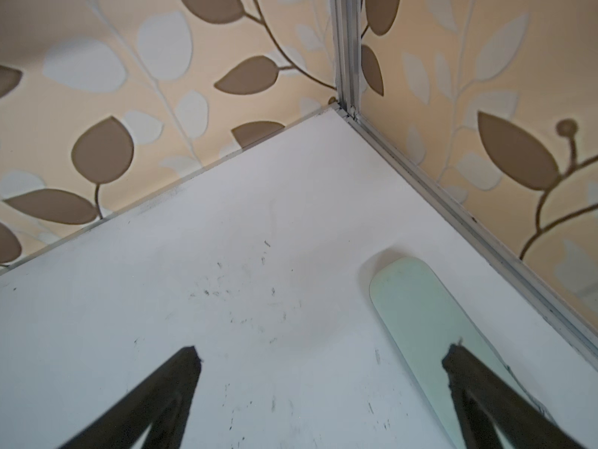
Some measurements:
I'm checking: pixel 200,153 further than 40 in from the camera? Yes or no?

no

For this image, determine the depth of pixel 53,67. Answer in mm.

336 mm

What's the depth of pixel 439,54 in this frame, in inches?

11.9 in

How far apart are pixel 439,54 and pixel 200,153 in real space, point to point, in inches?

16.3 in

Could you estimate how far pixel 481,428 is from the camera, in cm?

7.6 cm

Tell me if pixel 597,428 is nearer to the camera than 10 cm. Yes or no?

no

